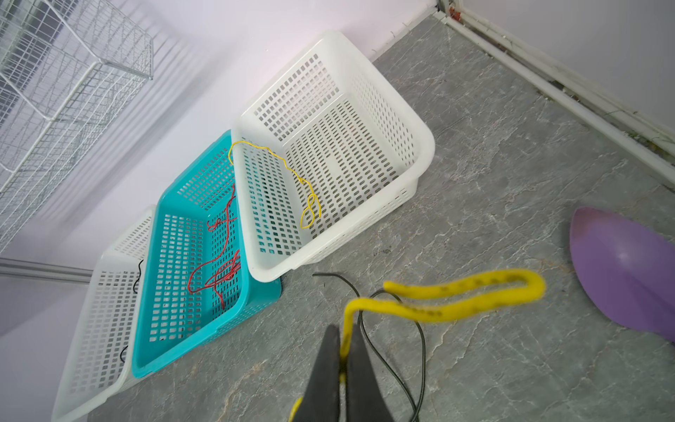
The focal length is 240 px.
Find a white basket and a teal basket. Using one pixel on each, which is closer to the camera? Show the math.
White basket: at (329, 115), depth: about 48.8 cm
Teal basket: at (184, 318), depth: about 44.0 cm
Comparison: 44.0 < 48.8
Answer: teal basket
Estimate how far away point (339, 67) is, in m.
0.44
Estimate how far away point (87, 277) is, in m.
0.74
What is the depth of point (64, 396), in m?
0.46
